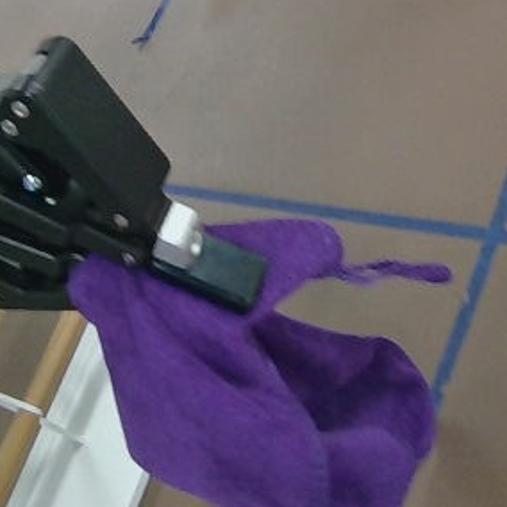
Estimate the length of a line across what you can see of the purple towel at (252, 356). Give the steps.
Real size ≈ 10.4 cm
Edge pixels: (202, 497), (301, 221)
Size in pixels = √((301 - 202)² + (497 - 221)²) = 293 px
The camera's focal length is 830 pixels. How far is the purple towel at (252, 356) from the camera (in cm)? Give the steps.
Distance = focal length · real size / size in pixels = 830 · 10.4 / 293 = 29.5 cm
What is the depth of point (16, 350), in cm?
70.1
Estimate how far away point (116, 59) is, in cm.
83.4
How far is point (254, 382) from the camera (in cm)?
28.0
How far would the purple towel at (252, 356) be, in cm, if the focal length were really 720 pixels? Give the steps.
Distance = focal length · real size / size in pixels = 720 · 10.4 / 293 = 25.6 cm
